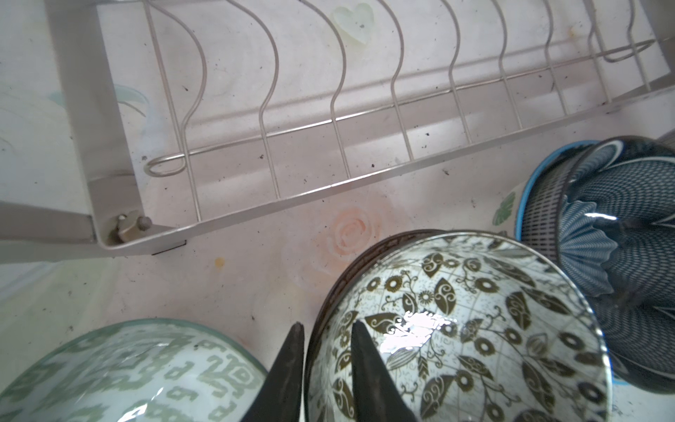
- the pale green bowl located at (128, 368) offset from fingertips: left 10.0 cm / down 3.5 cm / forward 1.1 cm
